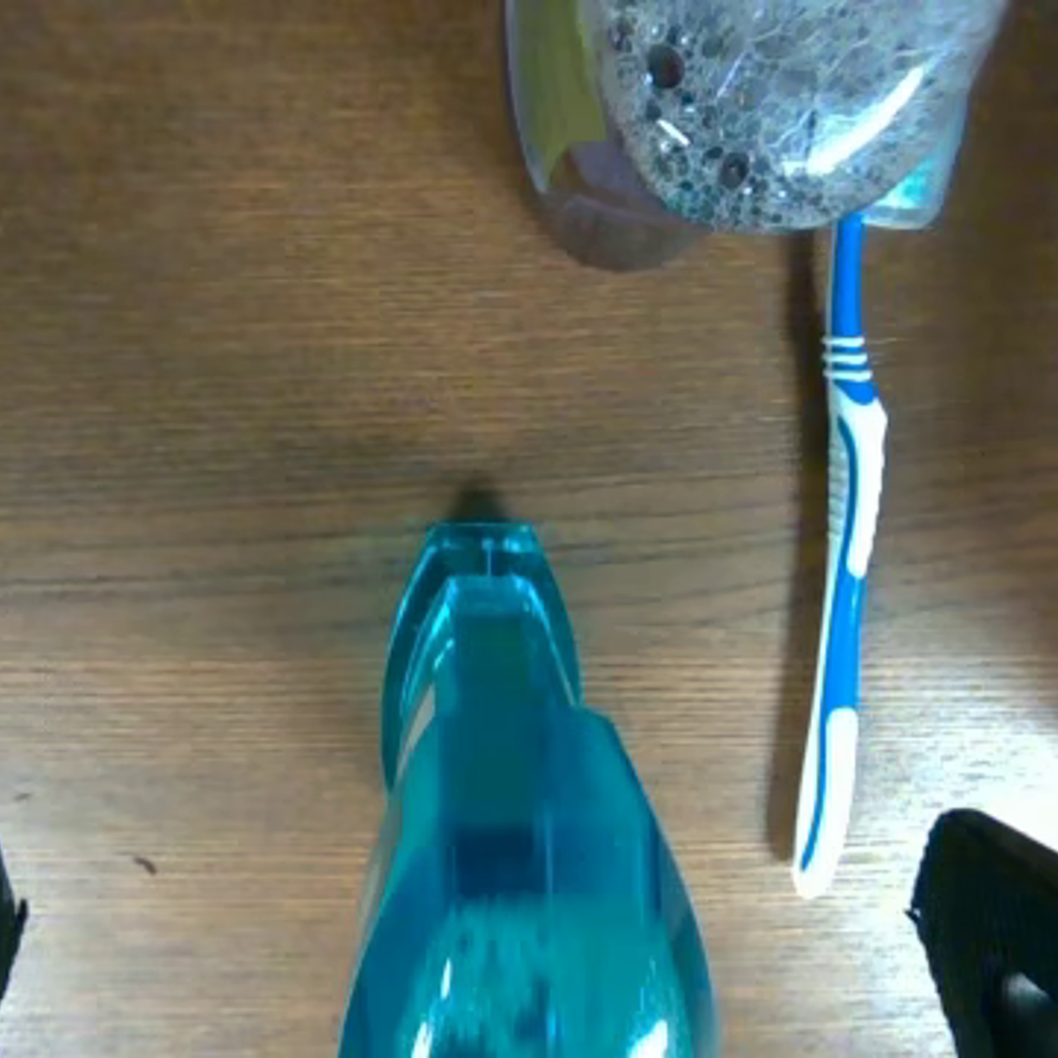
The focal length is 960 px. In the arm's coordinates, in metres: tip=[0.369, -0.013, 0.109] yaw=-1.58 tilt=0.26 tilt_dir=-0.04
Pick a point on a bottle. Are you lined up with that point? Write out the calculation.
Bottle: at (527, 956)
Where the gripper would land: (467, 868)
Gap right in the image ~ 0.005 m
Gap up in the image ~ 0.000 m
Image right, in the arm's axes = (cos(yaw), sin(yaw)) = (cos(-1.58), sin(-1.58)) = (-0.009, -1.000)
Image up, in the arm's axes = (-sin(yaw), cos(yaw)) = (1.000, -0.009)
Move = gap right * image right + gap up * image up = 0.005 * (-0.009, -1.000) + 0.000 * (1.000, -0.009) = (0.000, -0.005) m
Goal = tip + move = (0.369, -0.013) + (0.000, -0.005) = (0.369, -0.018) m
Distance to move = sqrt(0.000**2 + (-0.005)**2) = 0.005 m
Lined up (within 0.02 m)? 0.005 < 0.02, so yes
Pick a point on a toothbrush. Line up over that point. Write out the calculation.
Toothbrush: at (856, 456)
Where the gripper would land: (467, 868)
Gap right in the image ~ 0.081 m
Gap up in the image ~ 0.029 m
Image right, in the arm's axes = (cos(yaw), sin(yaw)) = (cos(-1.58), sin(-1.58)) = (-0.009, -1.000)
Image up, in the arm's axes = (-sin(yaw), cos(yaw)) = (1.000, -0.009)
Move = gap right * image right + gap up * image up = 0.081 * (-0.009, -1.000) + 0.029 * (1.000, -0.009) = (0.028, -0.081) m
Goal = tip + move = (0.369, -0.013) + (0.028, -0.081) = (0.397, -0.094) m
Distance to move = sqrt(0.028**2 + (-0.081)**2) = 0.086 m
Lined up before moving (within 0.02 m)? 0.086 >= 0.02, so no
